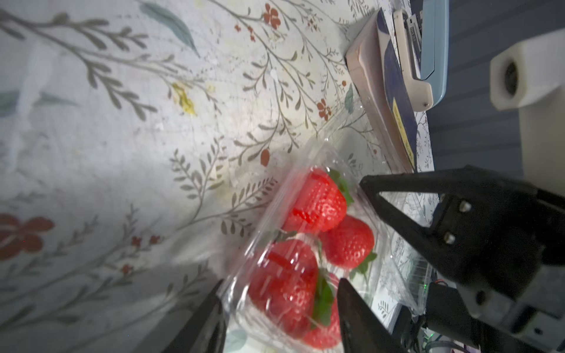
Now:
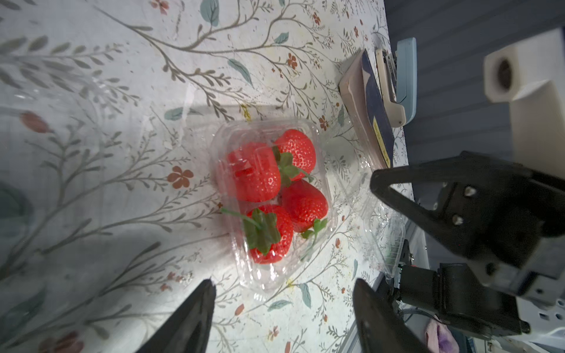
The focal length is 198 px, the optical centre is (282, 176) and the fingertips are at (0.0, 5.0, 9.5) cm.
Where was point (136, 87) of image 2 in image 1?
out of view
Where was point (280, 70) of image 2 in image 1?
[251, 29]
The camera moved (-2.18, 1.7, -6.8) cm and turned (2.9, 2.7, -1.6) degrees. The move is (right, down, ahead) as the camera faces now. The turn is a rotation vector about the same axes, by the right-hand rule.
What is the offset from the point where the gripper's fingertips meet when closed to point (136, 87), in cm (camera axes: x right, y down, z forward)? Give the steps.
In image 1: out of view, so can't triangulate
Depth by eye: about 11.1 cm
Right of the camera: about -8.1 cm
Down from the camera: about -4.7 cm
From the fingertips = (right, down, depth) - fingertips = (-8.1, -4.7, 11.1) - (0.0, 5.0, 9.5) = (-8.1, -9.7, 1.6) cm
Between the fingers? no
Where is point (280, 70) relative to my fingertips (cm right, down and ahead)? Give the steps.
In image 1: (251, 29)
Lens distortion: small
Without the rotation = (251, 29) rotated by (-2.9, -2.7, 1.6) degrees = (247, 42)
Parallax in x = 247 - 280 = -33 px
Pixels from centre = 247 - 282 = -35 px
Depth = (focal length * move right - pixels from centre * move ahead) / parallax = (198 * (-2.18) - (-35) * (-6.8)) / (-33) = (-431.64 - 238) / (-33) = -669.64 / (-33) = 20.3 cm
Right of the camera: about -0.1 cm
Down from the camera: about -10.2 cm
From the fingertips = (right, down, depth) - fingertips = (-0.1, -10.2, 20.3) - (0.0, 5.0, 9.5) = (-0.1, -15.2, 10.8) cm
Between the fingers? no
